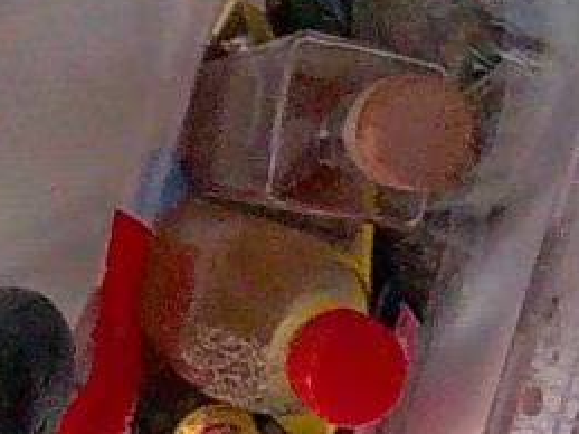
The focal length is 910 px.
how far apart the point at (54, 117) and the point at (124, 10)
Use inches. approx 3.3 in
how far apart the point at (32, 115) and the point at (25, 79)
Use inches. approx 0.9 in
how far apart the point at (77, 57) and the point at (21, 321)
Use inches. approx 21.0 in
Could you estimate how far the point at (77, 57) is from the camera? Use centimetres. 59.9 cm from the camera.
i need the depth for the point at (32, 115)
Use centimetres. Around 59.5 cm.
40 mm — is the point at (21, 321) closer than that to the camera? Nope.
